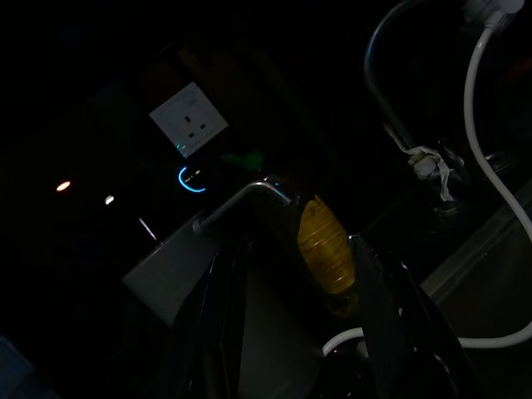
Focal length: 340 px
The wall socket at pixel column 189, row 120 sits 49cm from the camera.
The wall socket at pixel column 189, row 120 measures 8cm across.
